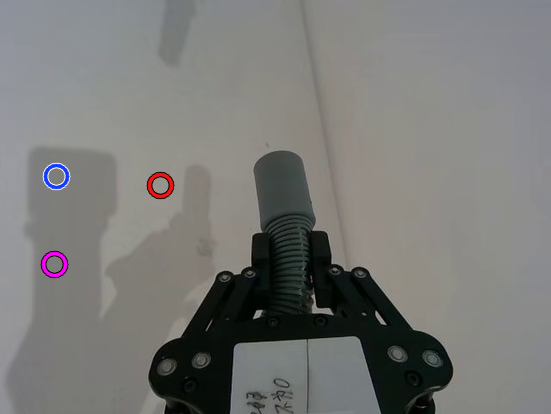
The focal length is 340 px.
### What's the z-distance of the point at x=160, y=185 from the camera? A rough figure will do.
Roughly 0.29 m.

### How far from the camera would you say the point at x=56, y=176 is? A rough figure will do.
The depth is 0.23 m.

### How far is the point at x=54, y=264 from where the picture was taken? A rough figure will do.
Roughly 0.22 m from the viewpoint.

